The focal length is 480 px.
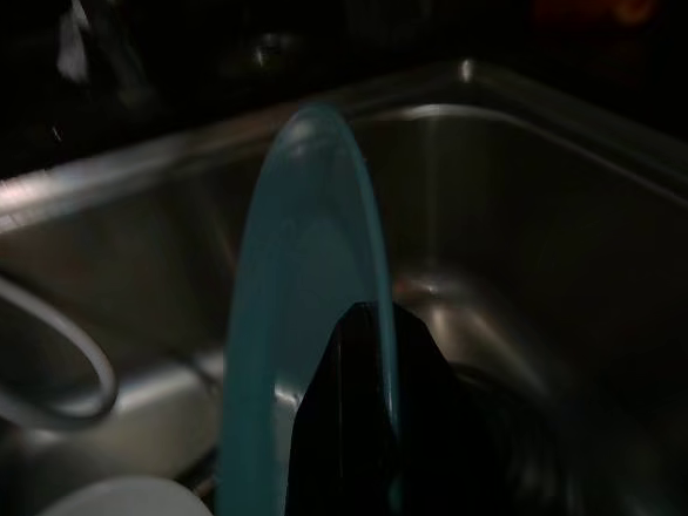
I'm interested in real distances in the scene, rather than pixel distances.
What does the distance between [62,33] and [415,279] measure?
32.6 cm

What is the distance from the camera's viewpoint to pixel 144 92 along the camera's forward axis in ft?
1.145

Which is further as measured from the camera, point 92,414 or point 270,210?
point 92,414

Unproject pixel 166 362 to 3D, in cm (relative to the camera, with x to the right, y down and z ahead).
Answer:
(-14.9, 8.8, 39.4)

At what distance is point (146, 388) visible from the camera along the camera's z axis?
0.387 m

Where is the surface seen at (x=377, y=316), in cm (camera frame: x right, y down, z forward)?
(0.6, 1.0, 8.4)

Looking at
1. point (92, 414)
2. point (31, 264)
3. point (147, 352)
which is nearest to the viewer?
point (92, 414)

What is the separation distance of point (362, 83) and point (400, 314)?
31.4 centimetres

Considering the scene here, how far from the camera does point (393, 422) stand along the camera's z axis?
0.068 meters

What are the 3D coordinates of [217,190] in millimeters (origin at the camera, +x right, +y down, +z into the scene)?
(-92, -50, 342)

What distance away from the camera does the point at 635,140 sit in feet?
0.857

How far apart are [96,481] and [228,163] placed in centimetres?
25.7

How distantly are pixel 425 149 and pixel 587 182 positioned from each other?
0.125m

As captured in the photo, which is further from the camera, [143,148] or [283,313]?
[143,148]

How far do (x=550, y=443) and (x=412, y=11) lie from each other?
13.08 inches

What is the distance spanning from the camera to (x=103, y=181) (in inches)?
12.57

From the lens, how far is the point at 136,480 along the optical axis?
0.306 m

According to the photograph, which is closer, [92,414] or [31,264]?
[92,414]

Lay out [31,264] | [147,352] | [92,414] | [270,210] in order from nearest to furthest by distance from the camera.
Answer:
[270,210] < [92,414] < [31,264] < [147,352]

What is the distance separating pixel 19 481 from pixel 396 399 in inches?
15.90

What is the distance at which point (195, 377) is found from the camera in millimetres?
401

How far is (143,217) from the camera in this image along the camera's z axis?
0.333 m

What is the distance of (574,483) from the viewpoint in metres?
0.304
